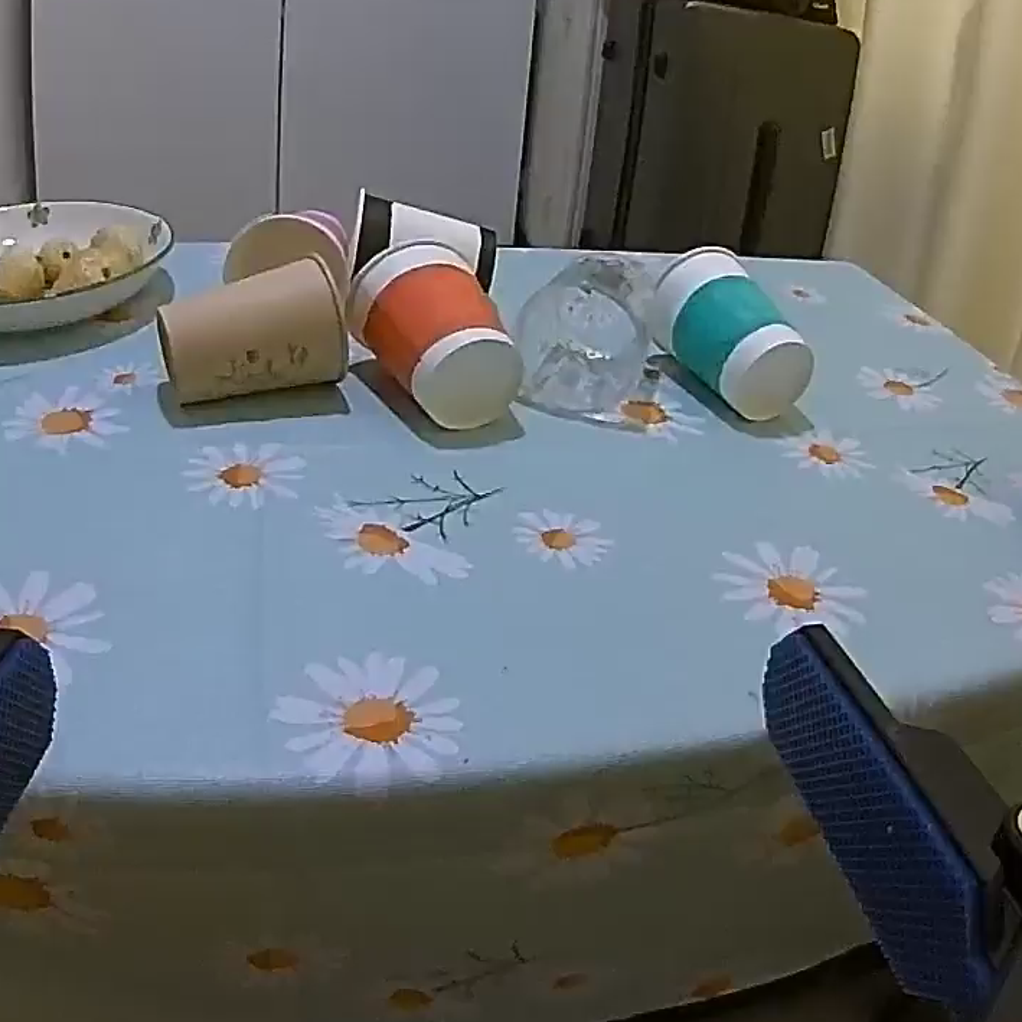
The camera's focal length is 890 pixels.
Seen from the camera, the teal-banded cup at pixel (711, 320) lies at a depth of 48.6 centimeters.
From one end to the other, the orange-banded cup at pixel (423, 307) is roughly 11.1 centimeters.
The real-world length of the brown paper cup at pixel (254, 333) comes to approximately 9.2 centimeters.
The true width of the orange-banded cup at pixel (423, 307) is 6.5 centimeters.
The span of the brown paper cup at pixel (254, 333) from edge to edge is 5.7 centimeters.
